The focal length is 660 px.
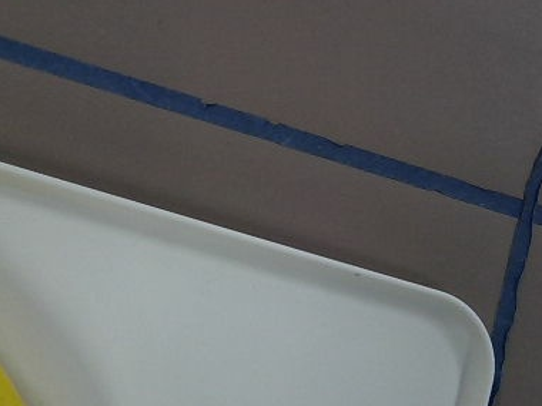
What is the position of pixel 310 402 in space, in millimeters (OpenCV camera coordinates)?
(18, 91, 297)

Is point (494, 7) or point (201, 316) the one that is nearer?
point (201, 316)

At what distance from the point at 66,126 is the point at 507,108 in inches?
8.32

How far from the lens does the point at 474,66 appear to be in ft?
1.084

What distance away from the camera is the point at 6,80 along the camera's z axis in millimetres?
306

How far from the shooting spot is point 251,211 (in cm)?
30.9

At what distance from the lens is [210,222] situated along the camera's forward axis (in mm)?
306

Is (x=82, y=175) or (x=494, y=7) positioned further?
(x=494, y=7)

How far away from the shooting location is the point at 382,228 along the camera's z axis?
1.031ft

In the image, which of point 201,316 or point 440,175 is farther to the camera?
point 440,175

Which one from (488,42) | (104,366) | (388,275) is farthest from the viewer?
(488,42)

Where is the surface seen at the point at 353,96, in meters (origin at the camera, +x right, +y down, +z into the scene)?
(0.040, -0.052, 0.322)

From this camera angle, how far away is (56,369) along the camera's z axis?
28.9 cm

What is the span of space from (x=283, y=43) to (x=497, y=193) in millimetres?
127

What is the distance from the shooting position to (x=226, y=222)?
12.09 inches

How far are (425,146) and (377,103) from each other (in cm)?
3.2

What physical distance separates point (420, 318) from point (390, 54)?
0.129 m

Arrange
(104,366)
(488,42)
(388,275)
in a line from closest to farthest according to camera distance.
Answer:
(104,366) → (388,275) → (488,42)

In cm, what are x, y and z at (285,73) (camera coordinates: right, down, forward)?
(0.7, -6.2, 32.0)

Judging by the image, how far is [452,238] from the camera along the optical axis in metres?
0.317

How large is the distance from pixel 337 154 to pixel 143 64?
0.099 metres

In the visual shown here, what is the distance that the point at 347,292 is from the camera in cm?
30.5

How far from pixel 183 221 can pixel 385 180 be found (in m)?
0.098
